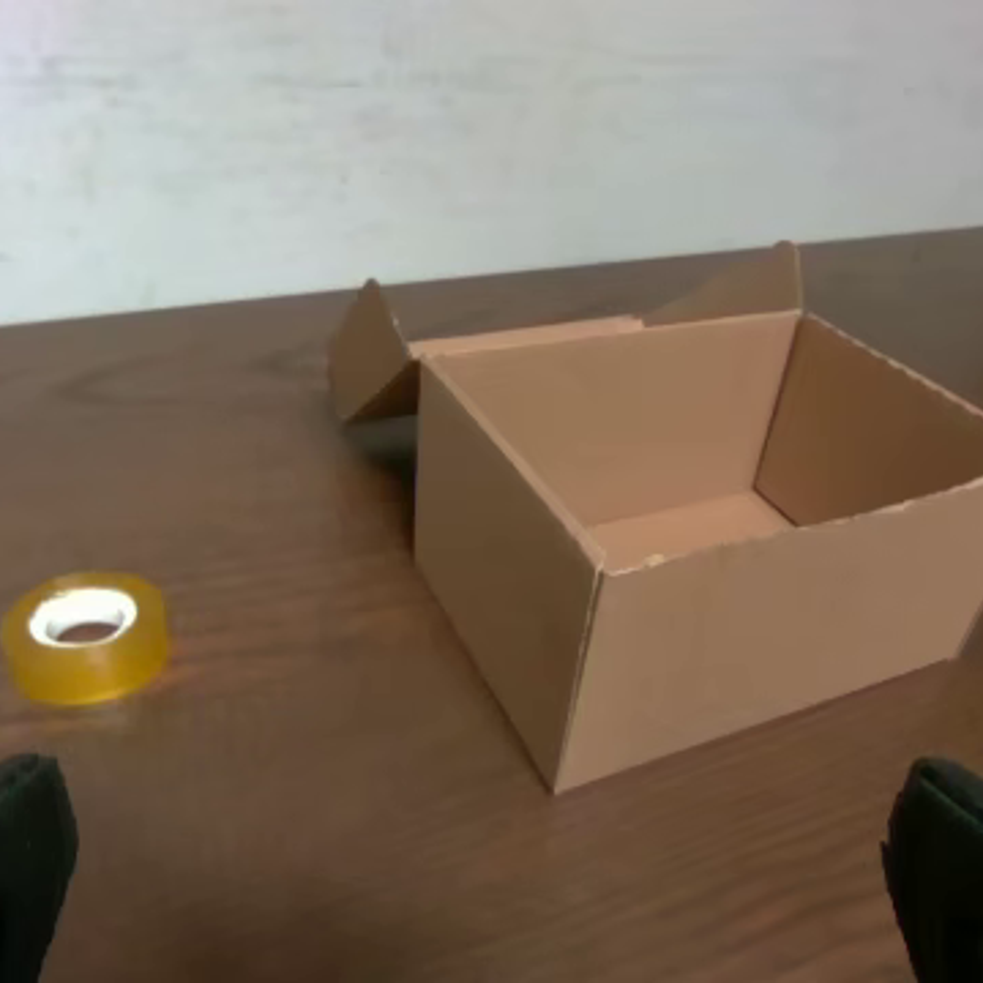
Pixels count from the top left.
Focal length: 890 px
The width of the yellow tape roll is 5cm.
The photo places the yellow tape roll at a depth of 31cm.
